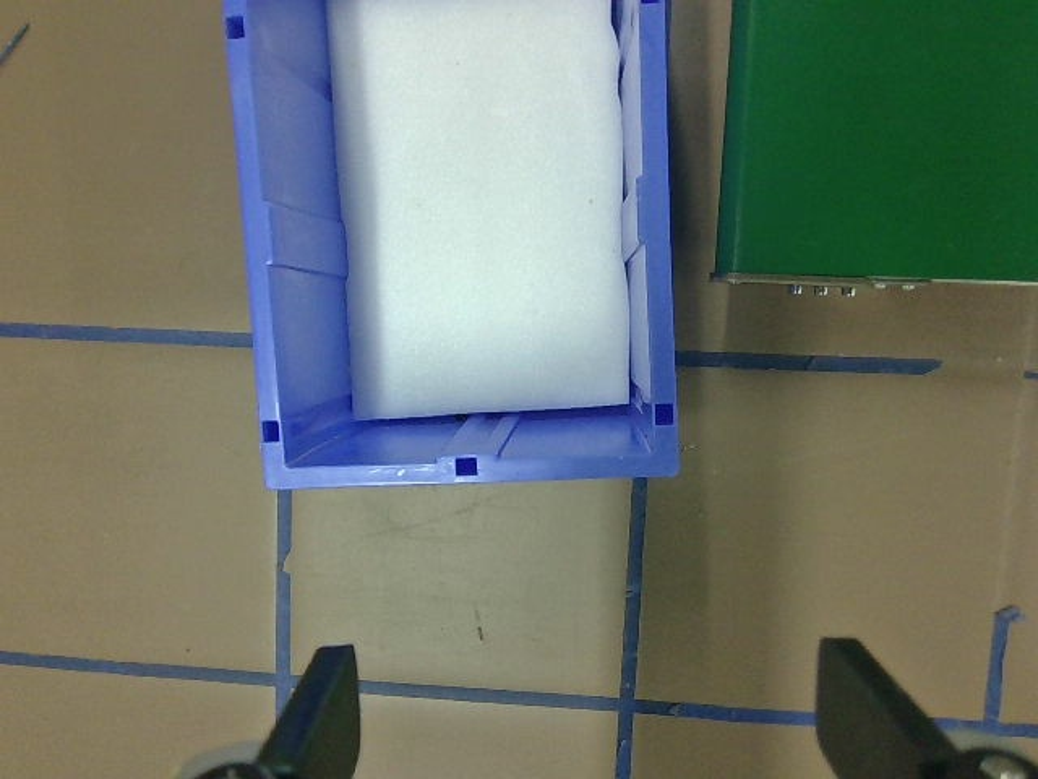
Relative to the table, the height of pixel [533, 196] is 3.3 centimetres.
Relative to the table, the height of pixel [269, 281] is 13.7 centimetres.
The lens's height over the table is 49.0 centimetres.
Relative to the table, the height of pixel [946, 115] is 6.9 centimetres.
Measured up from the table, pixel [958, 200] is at 7.0 centimetres.
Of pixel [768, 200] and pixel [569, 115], pixel [569, 115] is lower.
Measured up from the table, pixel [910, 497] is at 0.0 centimetres.
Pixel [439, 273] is 3.5 centimetres above the table.
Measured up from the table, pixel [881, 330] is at 0.0 centimetres.
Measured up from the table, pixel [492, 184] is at 3.4 centimetres.
